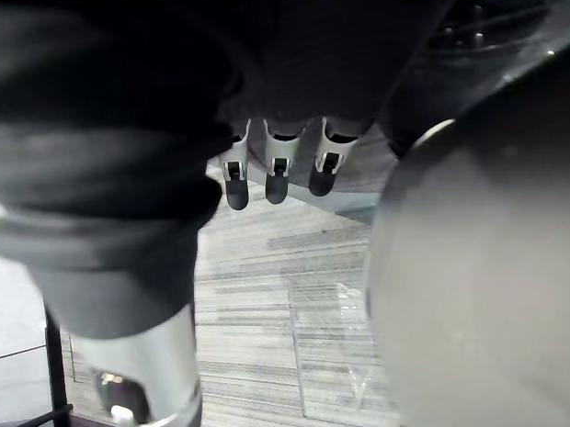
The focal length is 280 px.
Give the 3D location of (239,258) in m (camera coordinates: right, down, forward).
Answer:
(-0.129, 0.128, 0.772)

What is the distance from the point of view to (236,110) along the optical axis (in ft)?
0.21

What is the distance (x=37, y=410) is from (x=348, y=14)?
1.41 meters

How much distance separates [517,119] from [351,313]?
24.29 inches

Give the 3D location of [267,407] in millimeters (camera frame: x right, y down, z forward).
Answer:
(-48, 521, 719)

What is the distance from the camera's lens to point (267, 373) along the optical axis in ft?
2.37

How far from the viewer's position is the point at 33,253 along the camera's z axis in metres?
0.04

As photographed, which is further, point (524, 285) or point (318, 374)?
point (318, 374)

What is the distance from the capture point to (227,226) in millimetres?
793

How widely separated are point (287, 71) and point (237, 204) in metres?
0.12

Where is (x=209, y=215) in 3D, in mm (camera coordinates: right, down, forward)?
(-17, 0, 61)

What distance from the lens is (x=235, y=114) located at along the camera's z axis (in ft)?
0.22

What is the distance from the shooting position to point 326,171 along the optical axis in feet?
0.58

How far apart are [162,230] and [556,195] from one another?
0.10m

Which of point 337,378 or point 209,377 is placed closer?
point 337,378

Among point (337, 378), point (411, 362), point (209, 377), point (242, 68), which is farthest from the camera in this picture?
point (209, 377)

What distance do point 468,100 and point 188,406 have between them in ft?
0.67

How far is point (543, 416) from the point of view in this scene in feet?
0.26

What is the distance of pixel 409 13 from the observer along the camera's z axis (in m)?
0.07

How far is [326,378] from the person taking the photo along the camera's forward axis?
0.66m

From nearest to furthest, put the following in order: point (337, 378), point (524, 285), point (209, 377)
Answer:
point (524, 285) → point (337, 378) → point (209, 377)

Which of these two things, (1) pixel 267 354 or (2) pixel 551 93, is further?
(1) pixel 267 354

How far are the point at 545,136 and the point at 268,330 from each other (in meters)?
0.74
